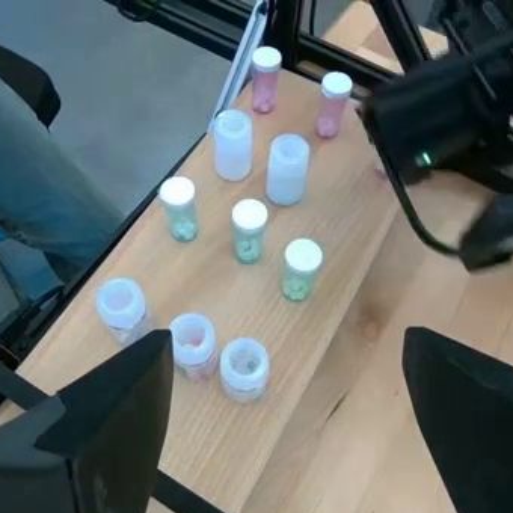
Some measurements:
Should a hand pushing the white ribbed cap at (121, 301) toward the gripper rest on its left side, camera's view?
yes
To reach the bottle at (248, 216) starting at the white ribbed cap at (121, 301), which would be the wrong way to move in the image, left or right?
left
